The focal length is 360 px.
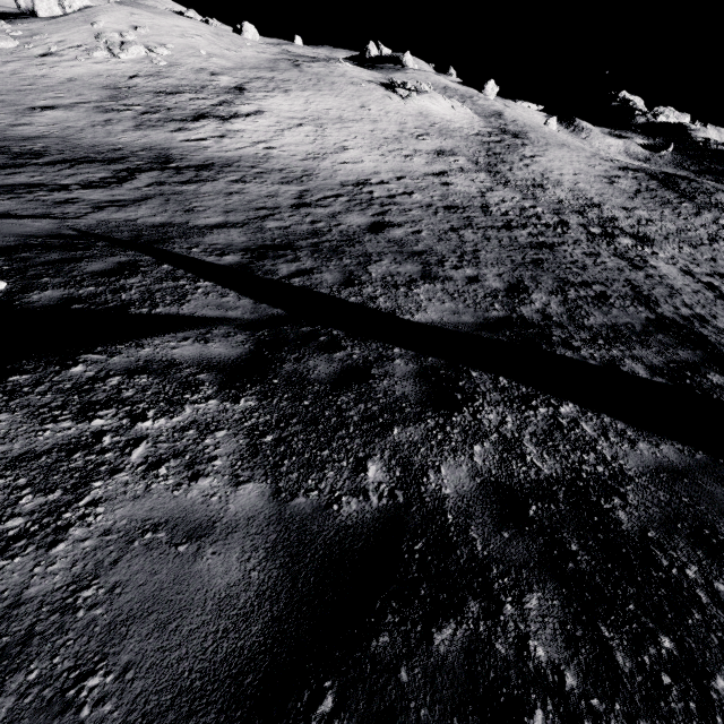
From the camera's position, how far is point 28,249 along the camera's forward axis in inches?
261

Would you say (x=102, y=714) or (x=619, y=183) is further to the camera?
(x=619, y=183)

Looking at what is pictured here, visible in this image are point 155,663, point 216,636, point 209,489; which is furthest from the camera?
point 209,489

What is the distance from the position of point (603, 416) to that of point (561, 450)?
3.82ft

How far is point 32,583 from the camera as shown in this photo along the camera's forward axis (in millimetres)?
1562

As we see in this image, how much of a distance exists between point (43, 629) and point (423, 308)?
6.30m

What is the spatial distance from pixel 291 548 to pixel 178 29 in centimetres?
4305

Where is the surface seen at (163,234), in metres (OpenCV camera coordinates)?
(-4.80, -3.08, 8.75)

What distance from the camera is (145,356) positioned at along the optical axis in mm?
3629

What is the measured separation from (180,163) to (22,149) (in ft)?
18.2

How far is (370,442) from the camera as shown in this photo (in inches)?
119

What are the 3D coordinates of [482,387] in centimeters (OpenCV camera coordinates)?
(140, 30, 422)

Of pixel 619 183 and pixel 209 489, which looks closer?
pixel 209 489

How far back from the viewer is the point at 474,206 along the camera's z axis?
1681cm

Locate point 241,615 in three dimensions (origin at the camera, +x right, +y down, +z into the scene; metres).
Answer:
(-0.54, 1.14, 1.62)

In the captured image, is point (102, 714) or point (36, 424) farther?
point (36, 424)

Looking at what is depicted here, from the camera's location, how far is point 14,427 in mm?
2367

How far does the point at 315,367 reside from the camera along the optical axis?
13.8 feet

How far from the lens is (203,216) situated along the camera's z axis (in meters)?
10.8

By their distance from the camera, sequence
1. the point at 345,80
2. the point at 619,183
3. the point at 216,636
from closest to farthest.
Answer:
the point at 216,636 < the point at 619,183 < the point at 345,80

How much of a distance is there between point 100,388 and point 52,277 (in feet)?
13.1

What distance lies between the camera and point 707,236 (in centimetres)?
1992

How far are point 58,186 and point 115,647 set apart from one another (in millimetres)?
14911
